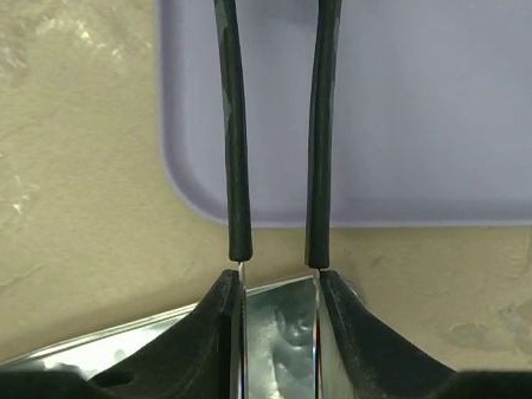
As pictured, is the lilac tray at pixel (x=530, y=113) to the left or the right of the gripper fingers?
Right

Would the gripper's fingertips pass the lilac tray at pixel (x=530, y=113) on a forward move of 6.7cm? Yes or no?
No

